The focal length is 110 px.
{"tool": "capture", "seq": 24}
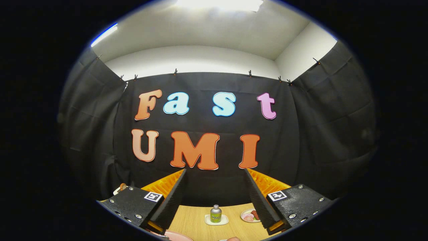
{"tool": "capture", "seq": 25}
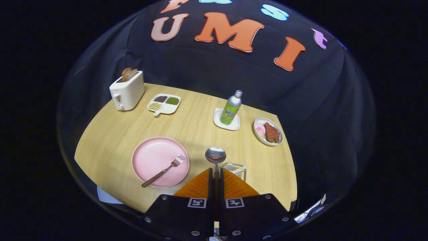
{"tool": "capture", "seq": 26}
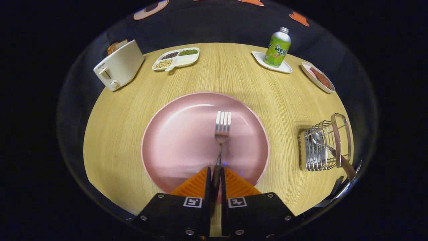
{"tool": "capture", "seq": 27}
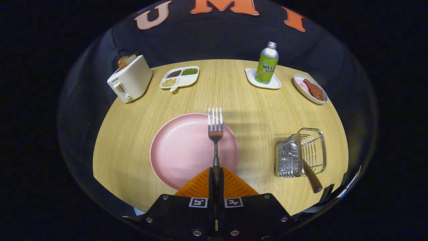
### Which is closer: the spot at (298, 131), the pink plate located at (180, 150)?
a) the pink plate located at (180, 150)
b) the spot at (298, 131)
b

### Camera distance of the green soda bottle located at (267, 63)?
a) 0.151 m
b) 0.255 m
b

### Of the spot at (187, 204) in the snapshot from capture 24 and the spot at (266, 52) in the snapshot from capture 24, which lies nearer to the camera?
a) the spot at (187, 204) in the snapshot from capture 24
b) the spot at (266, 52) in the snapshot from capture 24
a

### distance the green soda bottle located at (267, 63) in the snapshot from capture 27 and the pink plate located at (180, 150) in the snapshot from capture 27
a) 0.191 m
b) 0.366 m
b

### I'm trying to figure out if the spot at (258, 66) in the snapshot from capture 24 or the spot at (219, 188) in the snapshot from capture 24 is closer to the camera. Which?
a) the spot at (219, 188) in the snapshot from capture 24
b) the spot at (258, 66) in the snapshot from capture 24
a

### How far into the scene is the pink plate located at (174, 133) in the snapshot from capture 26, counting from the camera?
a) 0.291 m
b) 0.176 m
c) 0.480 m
b

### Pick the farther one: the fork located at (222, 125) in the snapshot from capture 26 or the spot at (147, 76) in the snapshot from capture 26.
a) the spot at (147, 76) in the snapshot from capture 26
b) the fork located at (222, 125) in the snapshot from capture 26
a

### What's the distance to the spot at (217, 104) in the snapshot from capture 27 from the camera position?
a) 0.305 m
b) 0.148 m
a

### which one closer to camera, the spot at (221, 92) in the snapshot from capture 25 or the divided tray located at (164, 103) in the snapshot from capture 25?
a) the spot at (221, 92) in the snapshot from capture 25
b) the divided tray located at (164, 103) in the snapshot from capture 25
b

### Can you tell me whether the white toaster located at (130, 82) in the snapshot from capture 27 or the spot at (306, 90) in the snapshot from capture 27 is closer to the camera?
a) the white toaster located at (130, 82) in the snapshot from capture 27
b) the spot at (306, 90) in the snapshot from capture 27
a

